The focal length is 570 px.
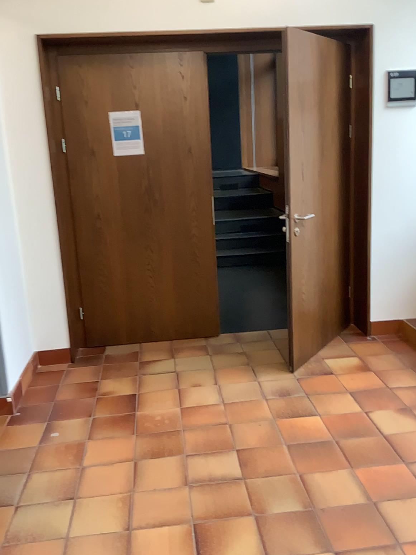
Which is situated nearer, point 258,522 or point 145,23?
point 258,522

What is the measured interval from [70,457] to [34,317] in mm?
1357

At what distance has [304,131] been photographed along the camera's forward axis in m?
3.52

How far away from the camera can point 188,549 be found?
2.18 meters

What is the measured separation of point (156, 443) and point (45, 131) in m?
2.11

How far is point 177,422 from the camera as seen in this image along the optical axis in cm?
314

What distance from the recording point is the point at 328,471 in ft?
8.58

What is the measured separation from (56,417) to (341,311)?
89.0 inches

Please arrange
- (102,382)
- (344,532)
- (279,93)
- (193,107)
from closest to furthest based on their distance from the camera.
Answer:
(344,532), (279,93), (102,382), (193,107)

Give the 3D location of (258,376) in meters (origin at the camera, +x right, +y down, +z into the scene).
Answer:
(0.33, 0.64, 3.69)

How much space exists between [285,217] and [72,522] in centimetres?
209

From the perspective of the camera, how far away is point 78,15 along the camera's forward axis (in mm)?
3570

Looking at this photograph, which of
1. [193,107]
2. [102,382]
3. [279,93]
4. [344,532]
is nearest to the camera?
[344,532]

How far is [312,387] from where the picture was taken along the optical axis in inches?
137

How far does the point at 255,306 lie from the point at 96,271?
48.6 inches

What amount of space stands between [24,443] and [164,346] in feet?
4.85

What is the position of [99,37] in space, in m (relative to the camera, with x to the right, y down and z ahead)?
(-0.70, -1.54, 3.62)

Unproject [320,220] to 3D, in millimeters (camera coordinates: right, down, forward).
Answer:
(799, -406, 4030)

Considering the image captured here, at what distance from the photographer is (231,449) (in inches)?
112

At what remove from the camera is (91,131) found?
13.1ft

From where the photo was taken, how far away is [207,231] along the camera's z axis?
425 centimetres

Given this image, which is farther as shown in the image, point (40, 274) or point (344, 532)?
point (40, 274)

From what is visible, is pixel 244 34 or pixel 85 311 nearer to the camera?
pixel 244 34
